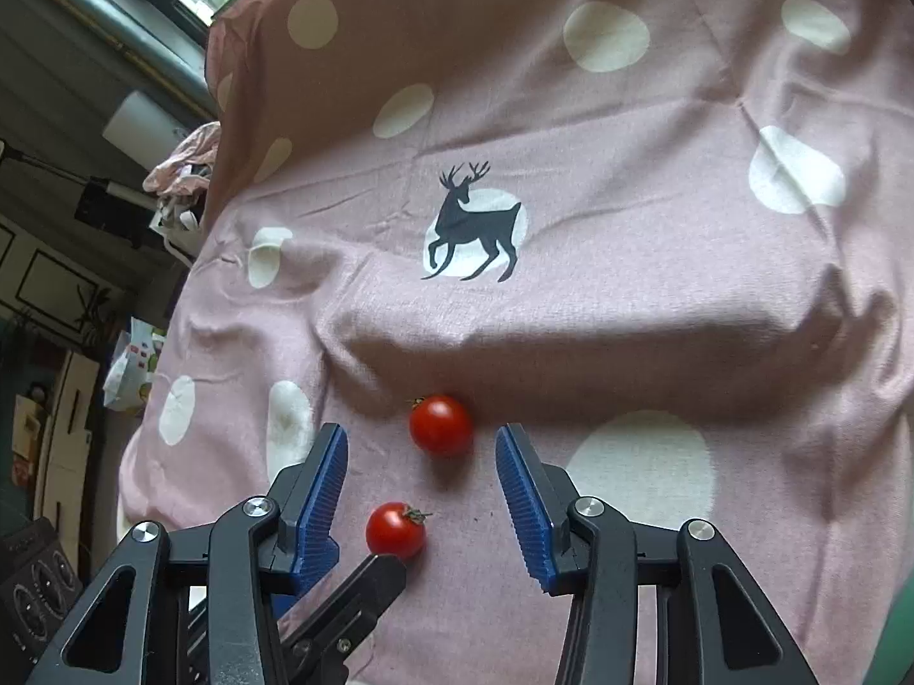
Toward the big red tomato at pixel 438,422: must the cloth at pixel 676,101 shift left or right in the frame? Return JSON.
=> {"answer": "left"}
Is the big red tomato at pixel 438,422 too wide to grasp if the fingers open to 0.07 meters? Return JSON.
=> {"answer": false}
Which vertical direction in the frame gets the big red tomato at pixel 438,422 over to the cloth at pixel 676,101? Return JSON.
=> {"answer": "up"}
